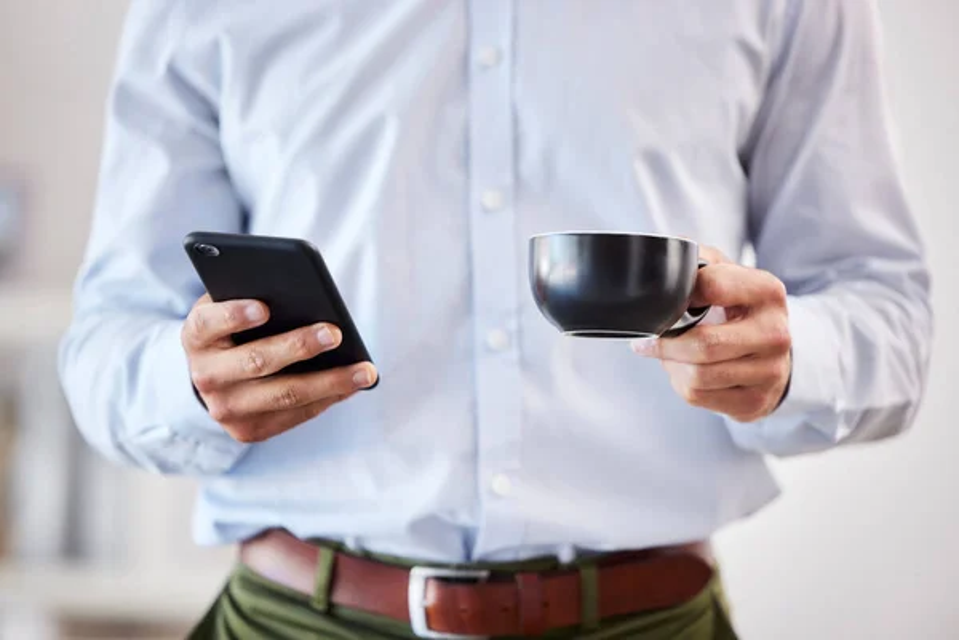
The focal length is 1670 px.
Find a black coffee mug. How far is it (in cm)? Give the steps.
Location: (616, 284)
Opposite edges: (529, 274), (708, 308)
Size in the image = √((708 - 529)² + (308 - 274)²) = 182 px
Physical size ≈ 9.5 cm
Distance from the camera = focal length · physical size / size in the image = 1670 · 9.5 / 182 = 87.2 cm
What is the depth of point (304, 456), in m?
1.113
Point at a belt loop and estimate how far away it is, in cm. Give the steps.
Location: (323, 580)
Opposite edges: (320, 610), (326, 548)
Size in the image = √((326 - 320)² + (610 - 548)²) = 62 px
Physical size ≈ 4.1 cm
Distance from the camera = focal length · physical size / size in the image = 1670 · 4.1 / 62 = 110.4 cm
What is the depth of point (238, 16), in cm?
116.2
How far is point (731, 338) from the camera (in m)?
0.927
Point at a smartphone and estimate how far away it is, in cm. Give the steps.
Location: (277, 290)
Opposite edges: (192, 232), (378, 376)
Size in the image = √((378 - 192)² + (376 - 232)²) = 235 px
Physical size ≈ 13.2 cm
Distance from the camera = focal length · physical size / size in the image = 1670 · 13.2 / 235 = 93.8 cm
